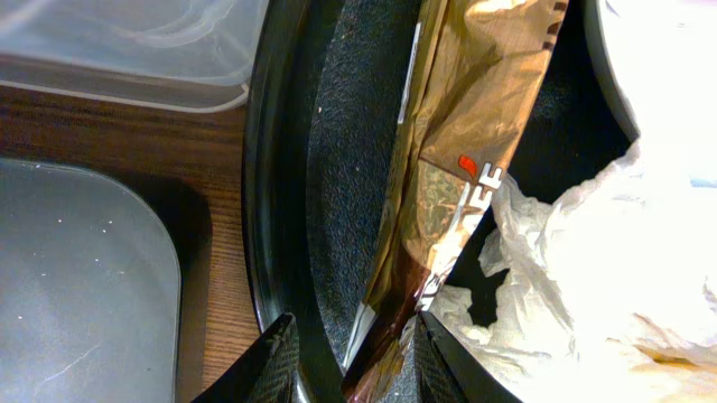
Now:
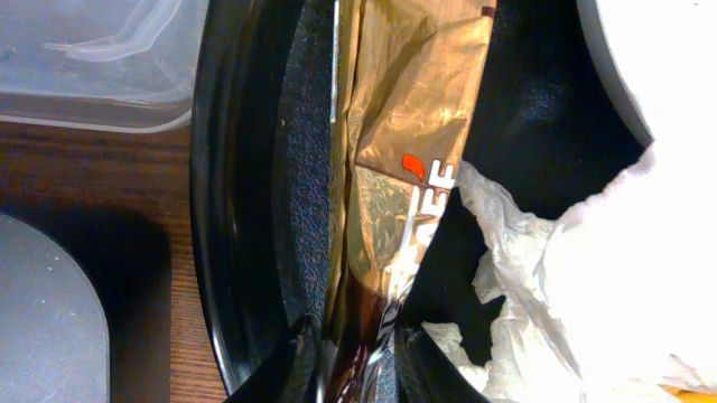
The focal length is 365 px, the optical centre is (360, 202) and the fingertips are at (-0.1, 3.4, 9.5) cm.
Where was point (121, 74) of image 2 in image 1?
[182, 59]
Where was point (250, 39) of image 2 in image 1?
[299, 35]
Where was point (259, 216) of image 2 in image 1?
[295, 191]
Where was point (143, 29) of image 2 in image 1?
[203, 19]
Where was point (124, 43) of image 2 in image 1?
[186, 31]
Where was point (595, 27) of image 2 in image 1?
[599, 47]
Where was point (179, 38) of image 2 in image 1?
[234, 29]
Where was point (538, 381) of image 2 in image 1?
[535, 334]
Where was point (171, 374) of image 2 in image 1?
[207, 331]
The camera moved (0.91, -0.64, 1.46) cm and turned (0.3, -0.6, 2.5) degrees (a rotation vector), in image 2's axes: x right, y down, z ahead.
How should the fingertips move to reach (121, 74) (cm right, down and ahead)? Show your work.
Same point in image 1: (182, 59)
Lens distortion: small
Without the rotation = (182, 59) rotated by (-0.3, 0.6, -2.5) degrees = (181, 70)
Disparity in x = 181 - 121 = 60 px
Pixels from centre = 181 - 360 = -179 px
Depth = (focal length * move right - pixels from centre * move ahead) / disparity = (365 * 0.91 - (-179) * 1.46) / 60 = (332.15 - (-261.34)) / 60 = 593.49 / 60 = 9.9 cm
Right of the camera = (x - centre x) * depth / focal length = (121 - 360) * 9.9 / 365 = -6.5 cm
Down from the camera = (y - centre y) * depth / focal length = (74 - 202) * 9.9 / 365 = -3.5 cm
From the fingertips = (right, down, depth) - fingertips = (-6.5, -3.5, 9.9) - (-0.1, 3.4, 9.5) = (-6.4, -6.9, 0.4) cm
Would the fingertips close on that exact spot? no
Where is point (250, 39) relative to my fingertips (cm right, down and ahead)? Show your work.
Same point in image 1: (299, 35)
Lens distortion: small
Without the rotation = (299, 35) rotated by (-0.3, 0.6, -2.5) degrees = (296, 40)
Disparity in x = 296 - 250 = 46 px
Pixels from centre = 296 - 360 = -64 px
Depth = (focal length * move right - pixels from centre * move ahead) / disparity = (365 * 0.91 - (-64) * 1.46) / 46 = (332.15 - (-93.44)) / 46 = 425.59 / 46 = 9.3 cm
Right of the camera = (x - centre x) * depth / focal length = (250 - 360) * 9.3 / 365 = -2.8 cm
Down from the camera = (y - centre y) * depth / focal length = (39 - 202) * 9.3 / 365 = -4.2 cm
From the fingertips = (right, down, depth) - fingertips = (-2.8, -4.2, 9.3) - (-0.1, 3.4, 9.5) = (-2.7, -7.6, -0.2) cm
Would the fingertips close on that exact spot? no
